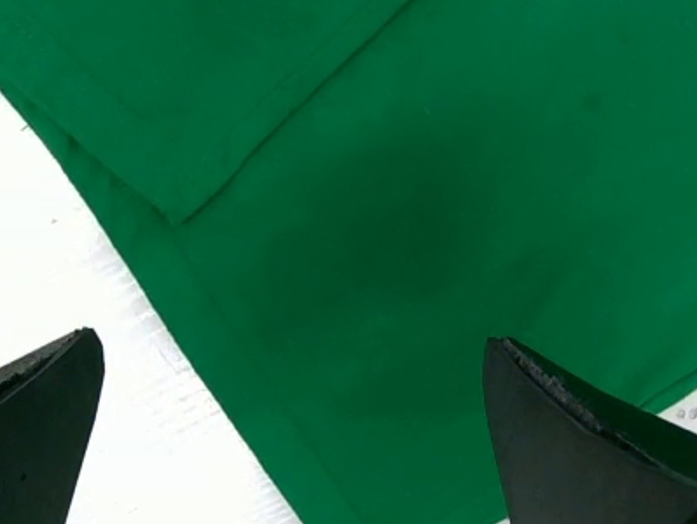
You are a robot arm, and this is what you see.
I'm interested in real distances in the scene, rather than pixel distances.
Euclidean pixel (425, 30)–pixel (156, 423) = 17.1 centimeters
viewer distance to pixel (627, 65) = 24.0 centimeters
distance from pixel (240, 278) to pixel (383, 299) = 5.2 centimeters
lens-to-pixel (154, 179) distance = 23.2 centimeters
